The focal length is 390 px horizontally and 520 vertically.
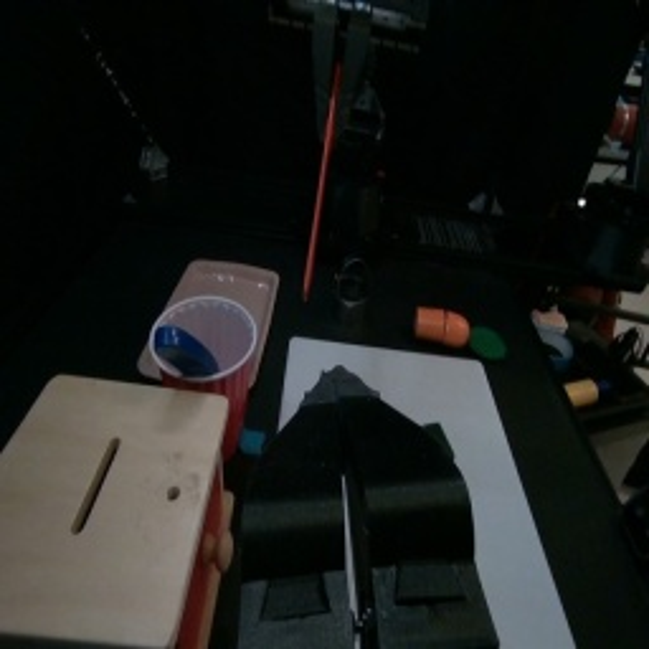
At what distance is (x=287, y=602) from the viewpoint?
0.071 m

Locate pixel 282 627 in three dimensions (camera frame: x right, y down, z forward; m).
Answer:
(-0.008, 0.039, 0.067)

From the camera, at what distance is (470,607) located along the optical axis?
65 mm

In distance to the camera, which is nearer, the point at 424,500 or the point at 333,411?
the point at 424,500

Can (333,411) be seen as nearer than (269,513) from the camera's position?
No

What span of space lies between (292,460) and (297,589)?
22 millimetres

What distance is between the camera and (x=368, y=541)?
7.0 centimetres

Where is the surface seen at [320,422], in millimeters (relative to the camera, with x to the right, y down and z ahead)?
(-2, 20, 107)

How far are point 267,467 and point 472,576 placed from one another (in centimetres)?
4.3

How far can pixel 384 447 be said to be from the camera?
0.087 meters

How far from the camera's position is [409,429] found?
9.7cm

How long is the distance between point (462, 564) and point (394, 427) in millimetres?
32

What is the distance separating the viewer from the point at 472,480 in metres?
0.358

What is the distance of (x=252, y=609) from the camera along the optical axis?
0.225 feet

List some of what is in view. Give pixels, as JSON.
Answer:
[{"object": "wooden box", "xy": [115, 485]}]

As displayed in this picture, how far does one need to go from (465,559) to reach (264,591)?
3.7 centimetres

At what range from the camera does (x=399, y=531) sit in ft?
0.231
